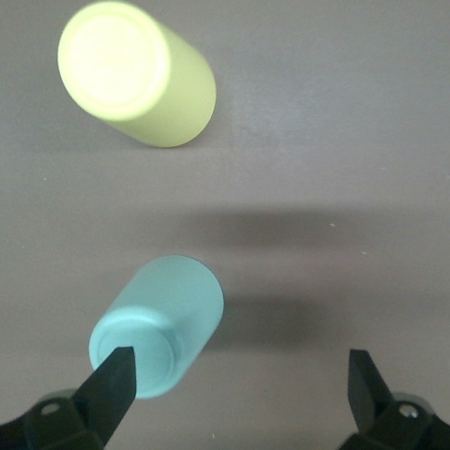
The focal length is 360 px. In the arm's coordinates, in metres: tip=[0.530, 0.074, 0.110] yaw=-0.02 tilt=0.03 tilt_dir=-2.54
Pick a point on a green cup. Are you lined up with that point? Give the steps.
Green cup: pixel (168, 315)
Spot straight below the gripper: (258, 284)
Error right in the picture ~ -0.046 m
Error up in the picture ~ 0.005 m (measured parallel to the ground, though from here the point appears below the landing spot)
Picture right, in the arm's axes = (cos(yaw), sin(yaw)) = (cos(-0.02), sin(-0.02)) = (1.000, -0.020)
Picture up, in the arm's axes = (-sin(yaw), cos(yaw)) = (0.020, 1.000)
Move = error right * picture right + error up * picture up = -0.046 * (1.000, -0.020) + 0.005 * (0.020, 1.000) = (-0.046, 0.006) m
Target = tip + move = (0.530, 0.074) + (-0.046, 0.006) = (0.484, 0.080) m
Length of the move = sqrt((-0.046)**2 + 0.006**2) = 0.046 m
Lined up (within 0.02 m)? 0.046 >= 0.02, so no
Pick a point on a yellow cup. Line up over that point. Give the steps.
Yellow cup: pixel (137, 75)
Spot straight below the gripper: (258, 284)
Error right in the picture ~ -0.053 m
Error up in the picture ~ 0.131 m
Picture right, in the arm's axes = (cos(yaw), sin(yaw)) = (cos(-0.02), sin(-0.02)) = (1.000, -0.020)
Picture up, in the arm's axes = (-sin(yaw), cos(yaw)) = (0.020, 1.000)
Move = error right * picture right + error up * picture up = -0.053 * (1.000, -0.020) + 0.131 * (0.020, 1.000) = (-0.050, 0.132) m
Target = tip + move = (0.530, 0.074) + (-0.050, 0.132) = (0.480, 0.206) m
Length of the move = sqrt((-0.050)**2 + 0.132**2) = 0.141 m
Lined up already (within 0.02 m)? 0.141 >= 0.02, so no
